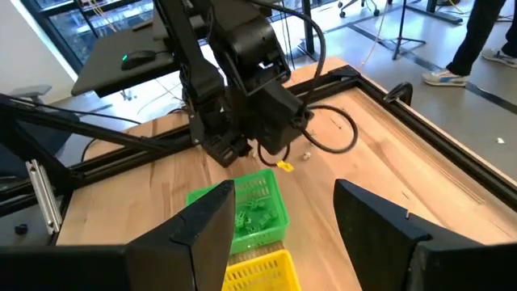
Say whether the arm needs to shift left or right to align with the green basket at (257, 191). Answer in a sentence. To bring the tool in line with the green basket at (257, 191), nudge it left.
Say whether the arm needs to shift left or right to align with the yellow basket at (262, 274). Answer in a sentence. To bring the tool in line with the yellow basket at (262, 274), nudge it left.
Robot, how far up or down in your own frame do you need to shift to line up with the green basket at (257, 191)? Roughly is fine. Answer in a sentence. The gripper-frame vertical offset from the gripper line to the green basket at (257, 191) comes out to 18 centimetres down.
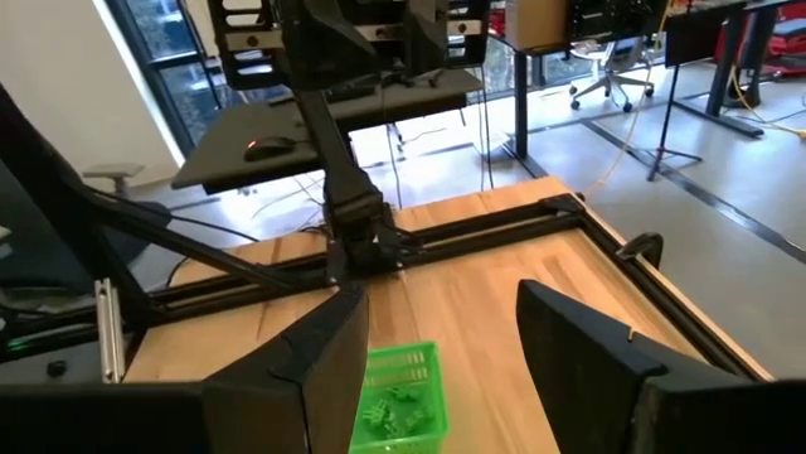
Say whether the arm needs to shift left or right to align with the green basket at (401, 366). Answer in a sentence. To bring the tool in line with the green basket, nudge it left.
Robot, how far up or down in your own frame do you need to shift to line up with the green basket? Roughly is fine. Answer in a sentence. The gripper-frame vertical offset from the gripper line to the green basket comes out to 26 centimetres down.
